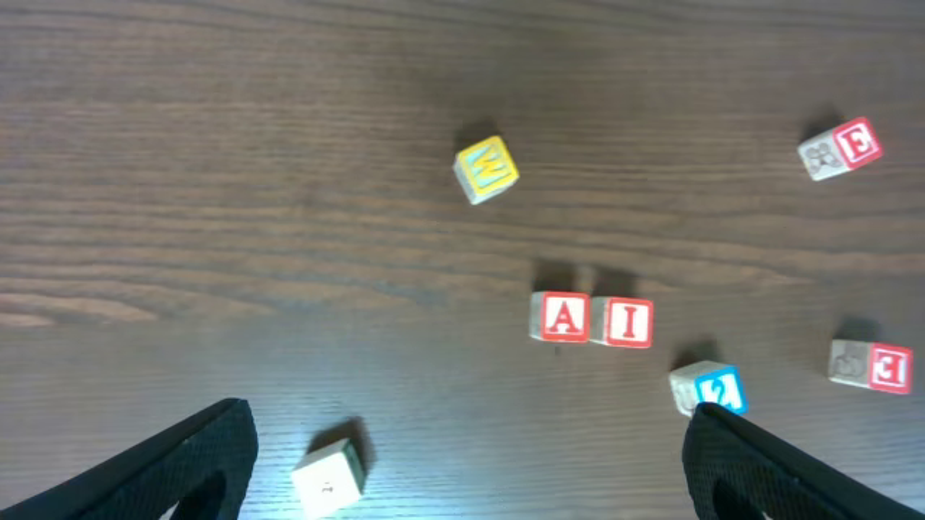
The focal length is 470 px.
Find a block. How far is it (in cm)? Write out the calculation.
Pixel: (486, 171)
Edges: (473, 145), (497, 194)
Span in pixels = √((497 − 473)² + (194 − 145)²) = 55 px
Actual span ≈ 3.4 cm
Distance from the camera = focal length × actual span ÷ span in pixels = 470 × 3.4 ÷ 55 = 29.1 cm
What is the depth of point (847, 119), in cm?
35.3
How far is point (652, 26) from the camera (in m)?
0.34
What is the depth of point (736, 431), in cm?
7.9
